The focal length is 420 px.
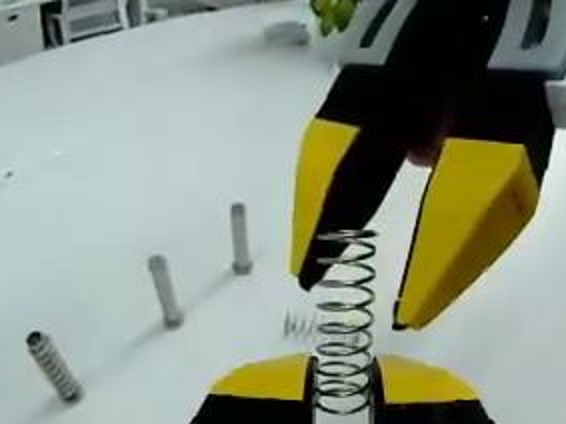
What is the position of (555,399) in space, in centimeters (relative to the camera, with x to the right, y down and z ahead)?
(17.1, 13.1, 21.7)

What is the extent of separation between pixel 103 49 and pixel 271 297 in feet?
2.87

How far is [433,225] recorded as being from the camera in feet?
0.31

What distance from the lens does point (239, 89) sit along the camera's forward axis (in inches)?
26.47

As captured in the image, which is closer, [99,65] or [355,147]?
[355,147]

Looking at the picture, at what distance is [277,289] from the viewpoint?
1.040ft

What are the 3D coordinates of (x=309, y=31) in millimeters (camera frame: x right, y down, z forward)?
(52, -419, 921)

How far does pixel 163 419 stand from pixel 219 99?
0.50 m

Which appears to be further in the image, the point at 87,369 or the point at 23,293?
the point at 23,293

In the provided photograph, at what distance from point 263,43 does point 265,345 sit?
0.82m

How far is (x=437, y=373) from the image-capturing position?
9.4cm

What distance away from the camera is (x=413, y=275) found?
0.309ft

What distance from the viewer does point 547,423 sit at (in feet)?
0.67

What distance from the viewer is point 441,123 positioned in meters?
0.13

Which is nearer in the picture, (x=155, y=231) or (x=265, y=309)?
(x=265, y=309)

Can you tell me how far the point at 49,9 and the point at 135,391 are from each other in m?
3.12

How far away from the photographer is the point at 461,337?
27.2cm
